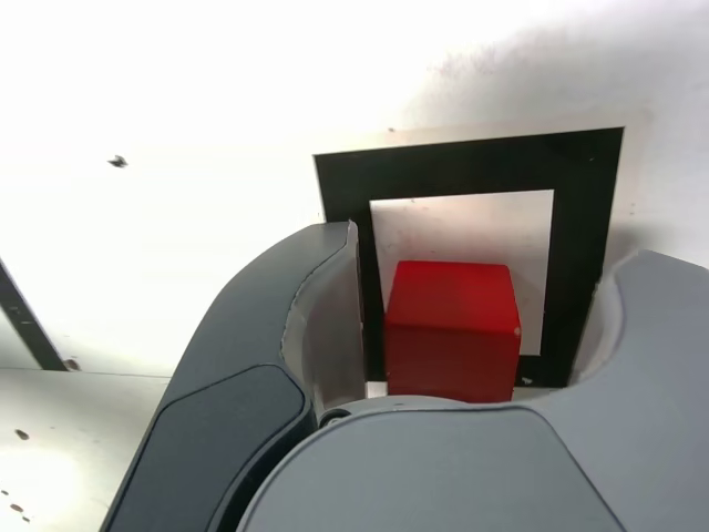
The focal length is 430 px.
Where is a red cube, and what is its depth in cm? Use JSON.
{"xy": [451, 324], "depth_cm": 12.8}
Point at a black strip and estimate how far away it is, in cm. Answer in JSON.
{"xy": [18, 309], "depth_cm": 22.7}
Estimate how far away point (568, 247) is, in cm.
14.9
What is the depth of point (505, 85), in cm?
12.8
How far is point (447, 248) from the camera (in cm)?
15.9
